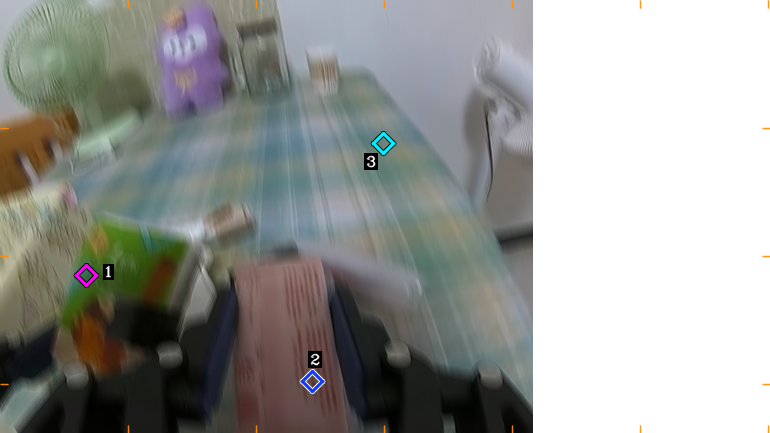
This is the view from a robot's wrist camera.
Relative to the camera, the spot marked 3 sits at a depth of 14.3 inches.
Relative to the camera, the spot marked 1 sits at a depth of 4.7 inches.
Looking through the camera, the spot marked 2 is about 4.0 inches away.
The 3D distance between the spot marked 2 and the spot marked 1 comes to 4.0 inches.
